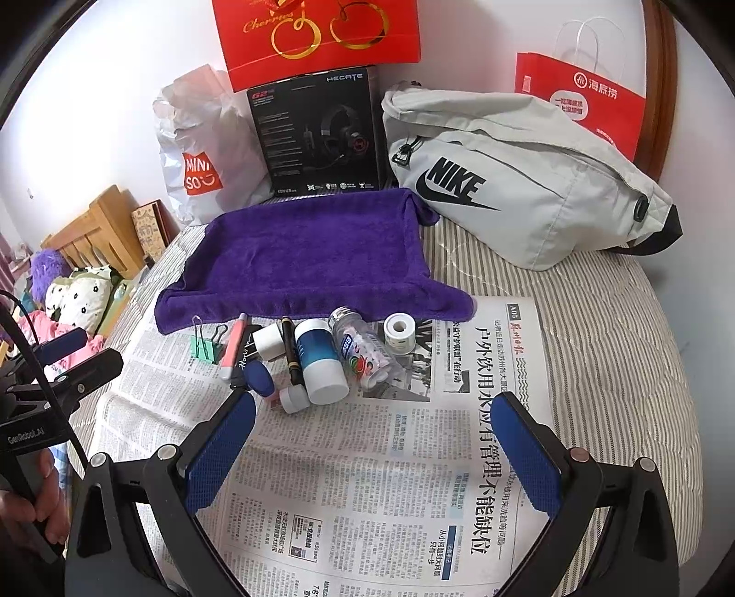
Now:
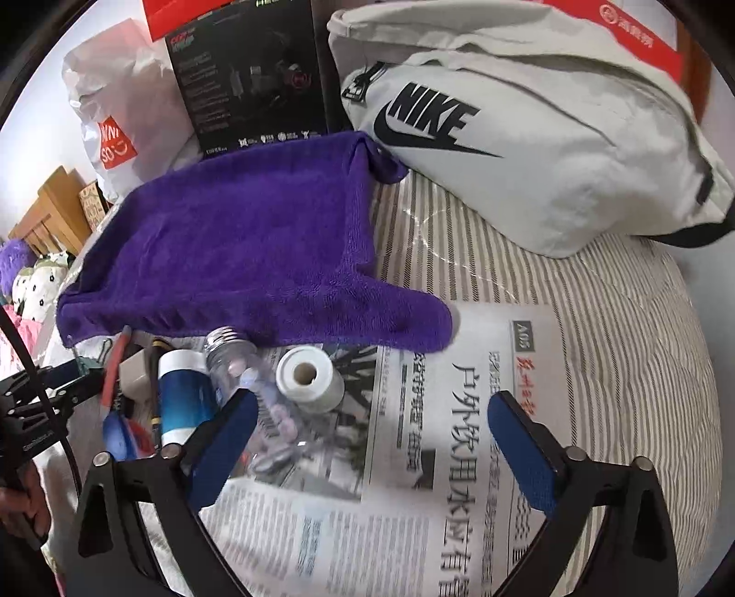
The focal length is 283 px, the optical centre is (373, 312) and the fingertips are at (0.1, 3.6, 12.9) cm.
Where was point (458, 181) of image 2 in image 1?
[473, 225]
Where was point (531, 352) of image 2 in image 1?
[518, 320]
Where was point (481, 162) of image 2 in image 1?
[487, 213]
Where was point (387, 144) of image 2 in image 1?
[426, 199]
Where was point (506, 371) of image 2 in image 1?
[504, 330]
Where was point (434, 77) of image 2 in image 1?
[457, 154]
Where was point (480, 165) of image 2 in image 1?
[487, 215]
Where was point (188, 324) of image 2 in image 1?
[307, 309]
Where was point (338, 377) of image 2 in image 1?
[414, 332]
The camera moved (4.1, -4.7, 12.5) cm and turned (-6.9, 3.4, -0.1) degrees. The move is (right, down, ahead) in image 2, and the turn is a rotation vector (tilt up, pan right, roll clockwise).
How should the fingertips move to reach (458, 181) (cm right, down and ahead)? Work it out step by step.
Same point in image 1: (473, 225)
Lens distortion: too large to triangulate
Depth ≈ 21.0 cm
Right of the camera ≈ 7.0 cm
Down from the camera ≈ -10.9 cm
From the fingertips = (right, down, depth) − fingertips = (7.0, -10.9, 21.0) − (0.1, 3.6, 12.9) = (6.9, -14.5, 8.1) cm
Between the fingers? no
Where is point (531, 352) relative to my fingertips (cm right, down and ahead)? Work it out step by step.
Same point in image 1: (518, 320)
Lens distortion: significant, but it mostly cancels in the depth
With the camera's turn undone = (518, 320) rotated by (6.9, -3.4, 0.1) degrees = (498, 286)
Parallax in y = 286 − 352 = -66 px
Pixels from centre = 286 − 312 = -26 px
Depth = (focal length × move down − pixels from centre × move ahead) / parallax = (283 × (-4.7) − (-26) × 12.5) / (-66) = (-1330.1 − (-325)) / (-66) = -1005.1 / (-66) = 15.2 cm
Right of the camera ≈ 9.6 cm
Down from the camera ≈ 2.4 cm
From the fingertips = (right, down, depth) − fingertips = (9.6, 2.4, 15.2) − (0.1, 3.6, 12.9) = (9.5, -1.2, 2.3) cm
Between the fingers? no
